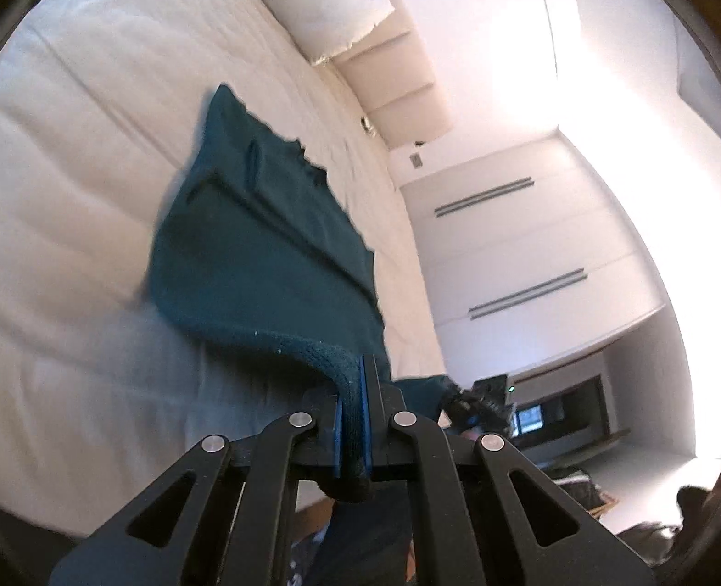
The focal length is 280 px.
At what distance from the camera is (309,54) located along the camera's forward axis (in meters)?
0.920

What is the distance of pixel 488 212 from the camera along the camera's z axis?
2454 millimetres

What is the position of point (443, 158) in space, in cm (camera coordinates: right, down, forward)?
(87.8, -141.4, 268.8)

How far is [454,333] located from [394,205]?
4.050ft

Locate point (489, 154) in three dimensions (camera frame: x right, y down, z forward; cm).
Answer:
(141.8, -152.1, 265.1)

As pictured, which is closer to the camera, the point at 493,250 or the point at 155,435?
the point at 155,435

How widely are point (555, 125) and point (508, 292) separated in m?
2.120

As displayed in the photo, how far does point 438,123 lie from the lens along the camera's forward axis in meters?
2.175

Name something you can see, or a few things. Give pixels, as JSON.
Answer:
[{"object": "cream bed", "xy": [85, 186]}, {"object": "dark teal knitted garment", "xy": [268, 251]}]

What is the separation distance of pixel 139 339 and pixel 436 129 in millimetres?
2714

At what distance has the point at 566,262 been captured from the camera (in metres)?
1.982

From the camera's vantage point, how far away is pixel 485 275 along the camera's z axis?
7.437 ft

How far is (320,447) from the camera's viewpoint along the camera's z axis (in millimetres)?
78

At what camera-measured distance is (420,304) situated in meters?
1.273

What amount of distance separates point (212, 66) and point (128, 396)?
1.487 feet

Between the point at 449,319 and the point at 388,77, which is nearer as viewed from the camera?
the point at 388,77

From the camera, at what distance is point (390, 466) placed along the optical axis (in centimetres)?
7.1

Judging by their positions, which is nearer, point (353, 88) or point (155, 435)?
point (155, 435)
